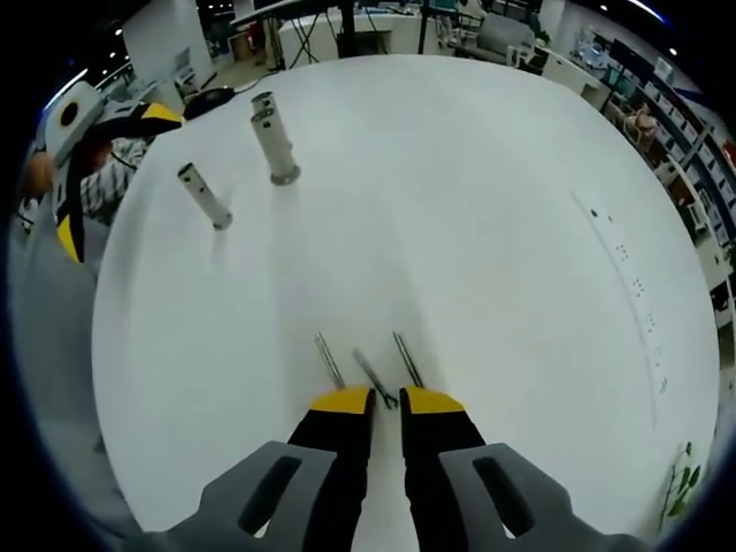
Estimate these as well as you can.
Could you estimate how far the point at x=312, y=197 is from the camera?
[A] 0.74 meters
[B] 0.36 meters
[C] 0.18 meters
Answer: [C] 0.18 meters
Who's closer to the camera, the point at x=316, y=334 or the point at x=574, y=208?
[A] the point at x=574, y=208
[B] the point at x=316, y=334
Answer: [B] the point at x=316, y=334
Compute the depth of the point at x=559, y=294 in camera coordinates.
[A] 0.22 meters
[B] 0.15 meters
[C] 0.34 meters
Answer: [B] 0.15 meters
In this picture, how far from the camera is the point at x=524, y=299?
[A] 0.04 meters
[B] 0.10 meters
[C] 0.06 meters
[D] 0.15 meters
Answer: [D] 0.15 meters
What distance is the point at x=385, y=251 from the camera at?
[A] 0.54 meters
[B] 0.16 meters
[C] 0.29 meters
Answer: [B] 0.16 meters
